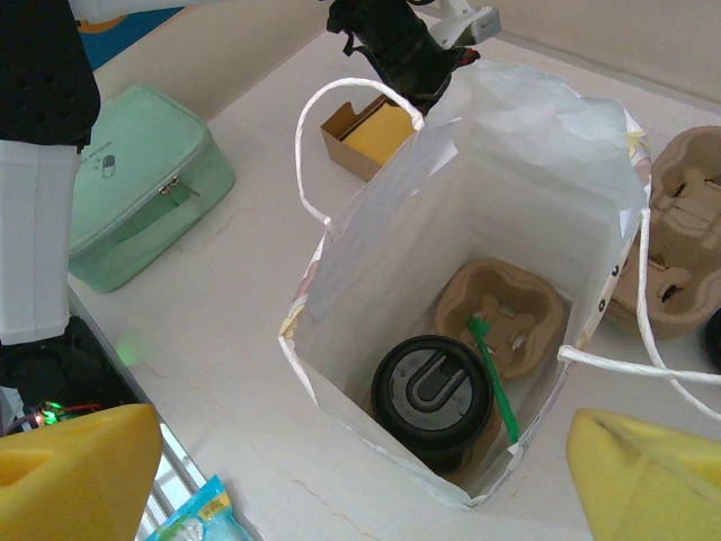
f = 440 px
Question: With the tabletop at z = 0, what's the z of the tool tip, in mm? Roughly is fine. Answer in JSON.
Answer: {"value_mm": 350}

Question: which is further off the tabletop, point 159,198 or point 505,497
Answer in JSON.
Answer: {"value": "point 159,198"}

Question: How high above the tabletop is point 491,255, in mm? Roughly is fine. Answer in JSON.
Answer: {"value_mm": 57}

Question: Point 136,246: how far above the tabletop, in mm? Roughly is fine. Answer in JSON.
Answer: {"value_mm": 43}

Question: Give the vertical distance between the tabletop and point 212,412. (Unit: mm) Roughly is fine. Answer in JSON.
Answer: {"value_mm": 0}

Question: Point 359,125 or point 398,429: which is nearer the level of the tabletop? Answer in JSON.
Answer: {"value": "point 359,125"}

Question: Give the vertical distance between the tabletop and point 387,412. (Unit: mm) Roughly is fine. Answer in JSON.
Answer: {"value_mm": 124}

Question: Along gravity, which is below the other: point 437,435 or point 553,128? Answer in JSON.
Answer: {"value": "point 437,435"}

